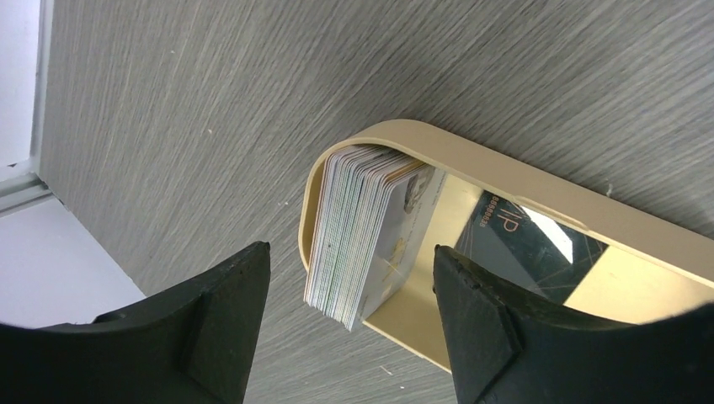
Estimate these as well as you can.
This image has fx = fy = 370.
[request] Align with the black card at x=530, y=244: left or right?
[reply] Right.
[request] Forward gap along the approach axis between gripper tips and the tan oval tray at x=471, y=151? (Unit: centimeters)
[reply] 3.4 cm.
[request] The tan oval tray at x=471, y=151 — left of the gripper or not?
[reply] No.
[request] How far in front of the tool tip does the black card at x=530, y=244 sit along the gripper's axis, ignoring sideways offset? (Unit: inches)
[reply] 0.5 in.
